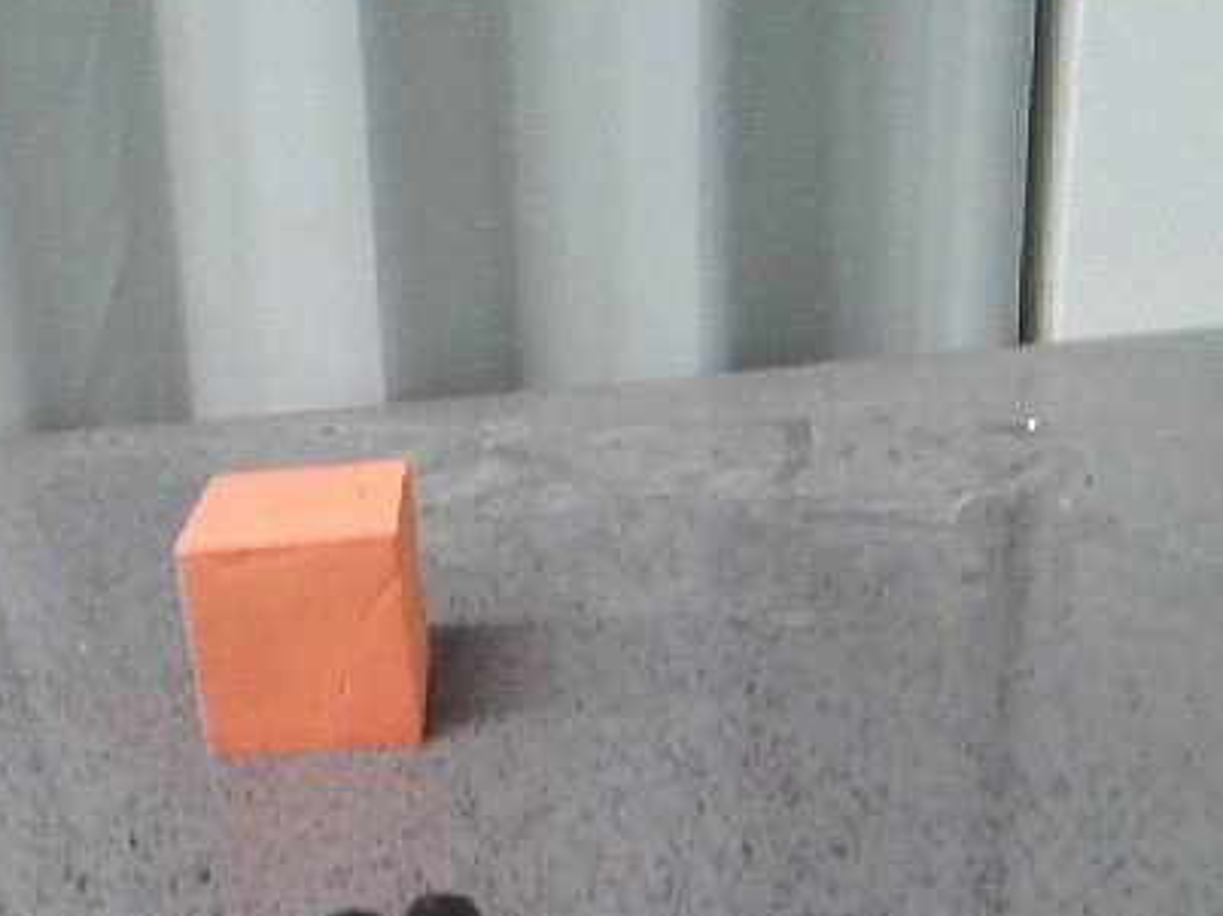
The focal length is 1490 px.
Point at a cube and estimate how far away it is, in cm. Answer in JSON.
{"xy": [296, 555], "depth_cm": 38.9}
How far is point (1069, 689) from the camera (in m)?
0.40
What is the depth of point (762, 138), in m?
0.68
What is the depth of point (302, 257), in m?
0.72
